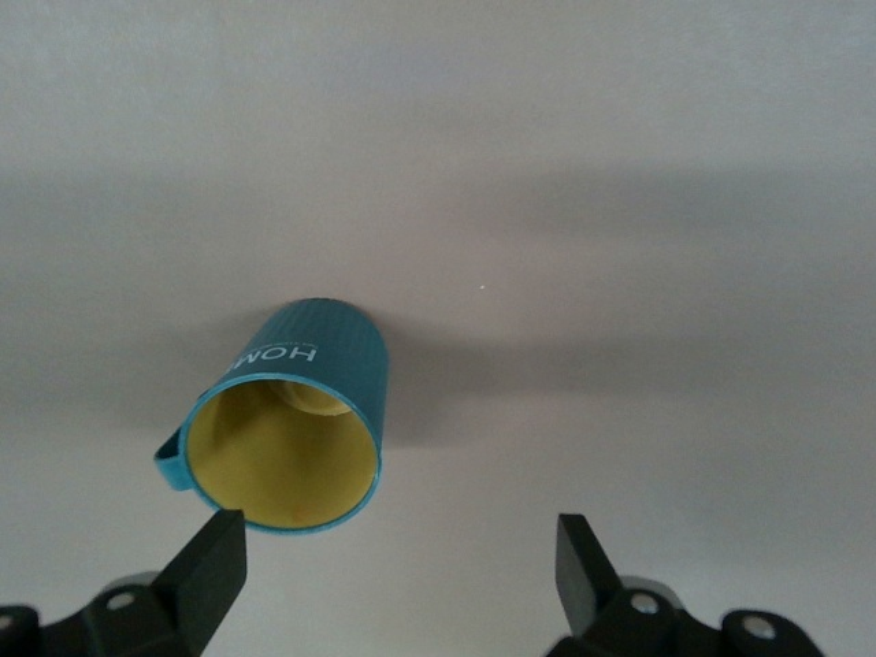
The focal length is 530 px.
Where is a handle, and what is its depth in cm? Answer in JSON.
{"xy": [169, 459], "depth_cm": 24.1}
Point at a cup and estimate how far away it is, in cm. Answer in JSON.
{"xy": [278, 444], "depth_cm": 28.3}
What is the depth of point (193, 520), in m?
0.348
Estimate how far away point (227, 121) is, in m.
0.253
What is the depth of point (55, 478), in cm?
33.1
